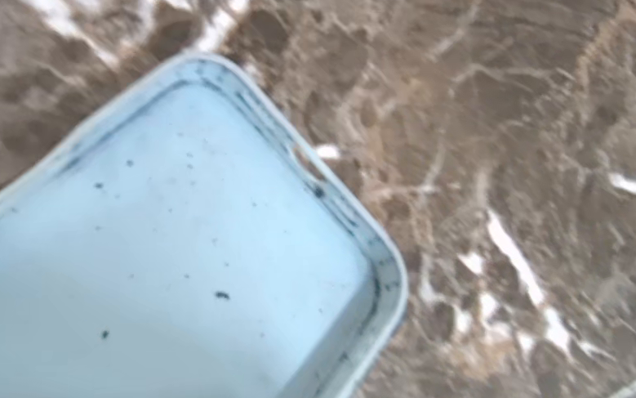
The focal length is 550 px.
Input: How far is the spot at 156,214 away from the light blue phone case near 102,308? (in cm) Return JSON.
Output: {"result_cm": 2.2}
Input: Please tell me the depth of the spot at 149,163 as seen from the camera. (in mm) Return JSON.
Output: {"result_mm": 117}
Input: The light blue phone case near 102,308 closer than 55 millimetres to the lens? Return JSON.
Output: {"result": false}
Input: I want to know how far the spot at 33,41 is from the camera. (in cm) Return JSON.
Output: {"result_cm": 11.4}
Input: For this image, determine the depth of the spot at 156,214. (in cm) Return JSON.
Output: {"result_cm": 11.4}
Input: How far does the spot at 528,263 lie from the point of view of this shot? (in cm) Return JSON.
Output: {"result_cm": 16.2}
